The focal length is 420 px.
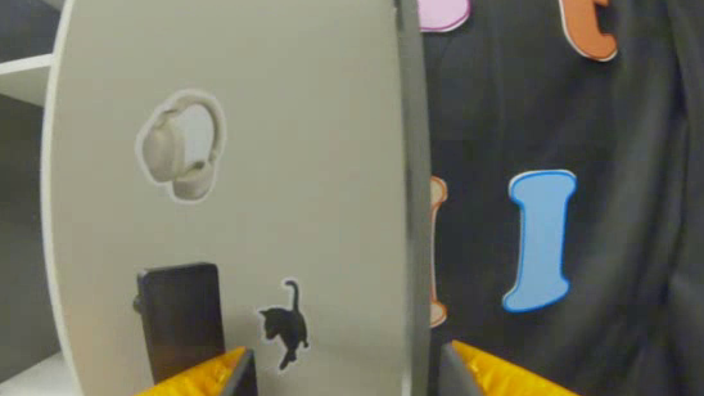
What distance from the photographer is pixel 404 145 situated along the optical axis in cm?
33.5

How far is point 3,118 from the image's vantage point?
1.262 ft

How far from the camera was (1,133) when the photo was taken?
0.39m

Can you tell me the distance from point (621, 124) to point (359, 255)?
813 millimetres

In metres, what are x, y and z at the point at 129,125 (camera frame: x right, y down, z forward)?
(-0.088, -0.032, 0.143)

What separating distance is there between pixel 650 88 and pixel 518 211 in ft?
1.72

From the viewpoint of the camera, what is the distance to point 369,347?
0.29m

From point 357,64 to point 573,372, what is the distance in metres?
0.93

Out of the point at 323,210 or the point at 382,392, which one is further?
the point at 382,392

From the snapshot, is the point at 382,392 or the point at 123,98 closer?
the point at 123,98

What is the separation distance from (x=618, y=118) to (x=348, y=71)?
2.593 feet

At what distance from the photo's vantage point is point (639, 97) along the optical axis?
0.78 metres

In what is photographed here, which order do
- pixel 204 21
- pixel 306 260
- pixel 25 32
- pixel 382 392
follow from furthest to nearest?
pixel 25 32 > pixel 382 392 > pixel 306 260 > pixel 204 21

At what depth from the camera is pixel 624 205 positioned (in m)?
0.77

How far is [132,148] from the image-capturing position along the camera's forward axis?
0.14 meters

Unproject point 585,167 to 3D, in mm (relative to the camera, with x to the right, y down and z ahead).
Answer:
(490, -67, 762)

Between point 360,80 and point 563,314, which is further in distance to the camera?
point 563,314

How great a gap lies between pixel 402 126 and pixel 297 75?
12.8 cm

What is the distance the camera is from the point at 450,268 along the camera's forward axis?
2.425 feet

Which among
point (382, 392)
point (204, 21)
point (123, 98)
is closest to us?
point (123, 98)

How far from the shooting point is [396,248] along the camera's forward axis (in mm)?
324

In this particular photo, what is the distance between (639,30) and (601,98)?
290mm

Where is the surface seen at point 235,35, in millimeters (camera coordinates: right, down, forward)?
(-59, -94, 189)
